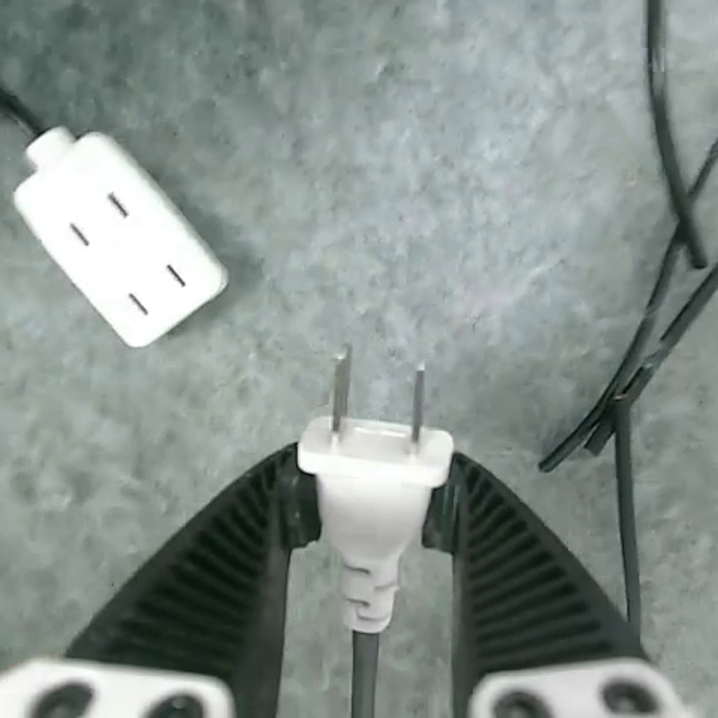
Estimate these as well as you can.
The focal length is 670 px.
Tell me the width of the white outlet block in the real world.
approx. 0.032 meters
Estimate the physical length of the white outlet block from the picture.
approx. 0.057 meters
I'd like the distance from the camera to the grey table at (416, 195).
approx. 0.203 meters
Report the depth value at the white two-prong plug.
approx. 0.120 meters
